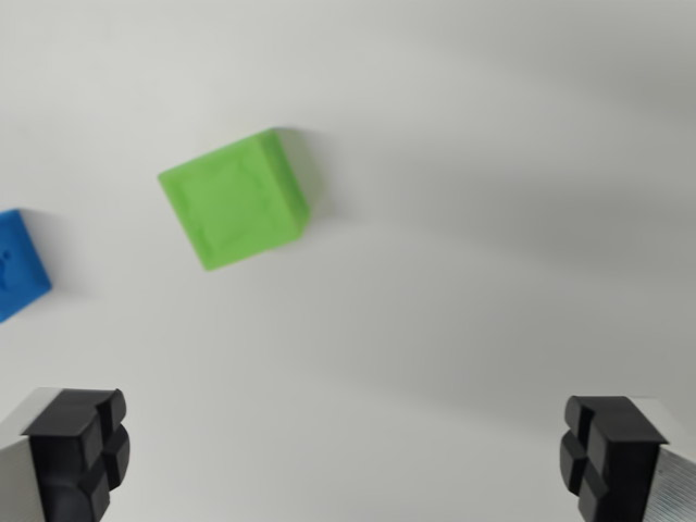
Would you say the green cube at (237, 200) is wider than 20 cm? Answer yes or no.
No.
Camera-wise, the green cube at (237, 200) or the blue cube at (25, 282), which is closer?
The green cube.
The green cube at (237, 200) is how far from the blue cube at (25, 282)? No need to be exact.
14 cm.
